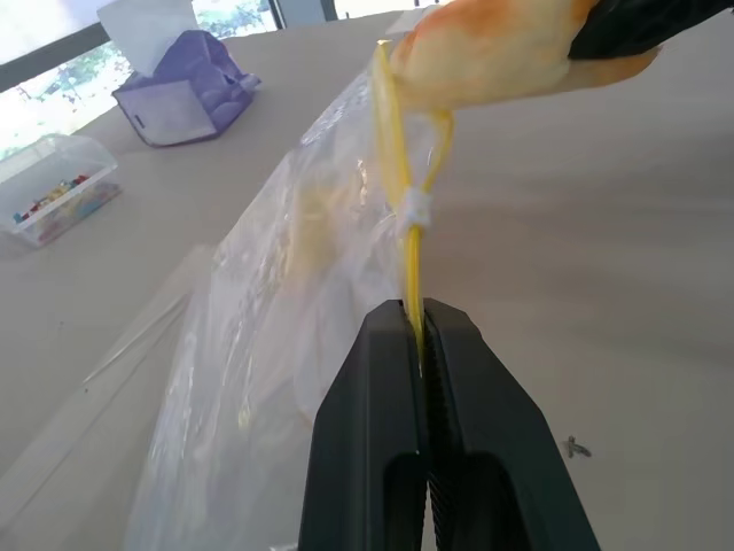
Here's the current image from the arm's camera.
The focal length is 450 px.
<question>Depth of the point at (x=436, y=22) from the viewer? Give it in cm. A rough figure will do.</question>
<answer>14 centimeters</answer>
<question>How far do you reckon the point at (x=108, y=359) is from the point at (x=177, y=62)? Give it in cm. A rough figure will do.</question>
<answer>30 centimeters</answer>
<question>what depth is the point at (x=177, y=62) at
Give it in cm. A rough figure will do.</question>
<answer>42 centimeters</answer>
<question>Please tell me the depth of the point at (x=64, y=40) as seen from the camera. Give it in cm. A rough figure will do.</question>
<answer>70 centimeters</answer>
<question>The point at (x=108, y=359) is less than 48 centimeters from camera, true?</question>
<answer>Yep</answer>
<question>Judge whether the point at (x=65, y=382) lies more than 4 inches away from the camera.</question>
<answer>Yep</answer>
